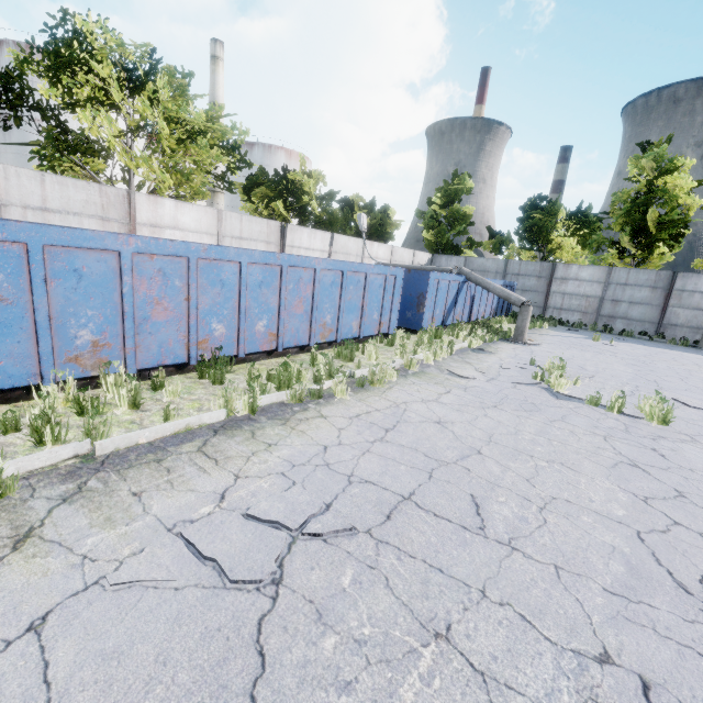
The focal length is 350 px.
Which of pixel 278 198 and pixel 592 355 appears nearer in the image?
pixel 592 355

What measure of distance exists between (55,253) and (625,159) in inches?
4283

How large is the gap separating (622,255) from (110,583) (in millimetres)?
26988

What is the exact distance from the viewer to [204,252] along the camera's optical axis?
19.5 feet

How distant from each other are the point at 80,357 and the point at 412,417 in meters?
4.90

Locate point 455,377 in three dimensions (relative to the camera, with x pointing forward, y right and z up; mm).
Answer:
(8016, 2367, -589)

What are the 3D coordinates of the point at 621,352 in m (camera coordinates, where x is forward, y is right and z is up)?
(14.09, 10.81, -0.02)

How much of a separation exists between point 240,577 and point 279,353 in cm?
586

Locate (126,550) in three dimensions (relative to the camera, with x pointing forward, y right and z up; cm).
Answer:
(260, -166, -147)

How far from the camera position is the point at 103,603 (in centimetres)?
221

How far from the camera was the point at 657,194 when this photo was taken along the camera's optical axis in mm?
21312

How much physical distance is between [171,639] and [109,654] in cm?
31

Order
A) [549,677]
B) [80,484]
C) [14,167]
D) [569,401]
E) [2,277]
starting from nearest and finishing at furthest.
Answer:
1. [549,677]
2. [80,484]
3. [2,277]
4. [569,401]
5. [14,167]

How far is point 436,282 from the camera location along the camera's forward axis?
1291cm

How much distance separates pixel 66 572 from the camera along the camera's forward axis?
7.80 feet

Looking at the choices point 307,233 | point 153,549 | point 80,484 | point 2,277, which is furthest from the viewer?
point 307,233

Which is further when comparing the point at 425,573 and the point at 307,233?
the point at 307,233

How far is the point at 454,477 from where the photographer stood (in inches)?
158

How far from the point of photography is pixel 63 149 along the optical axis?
12695 mm

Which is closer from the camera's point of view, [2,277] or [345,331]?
[2,277]

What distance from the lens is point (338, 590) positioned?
8.09 feet

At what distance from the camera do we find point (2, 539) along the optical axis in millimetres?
2578

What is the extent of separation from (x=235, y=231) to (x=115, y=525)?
13.0m
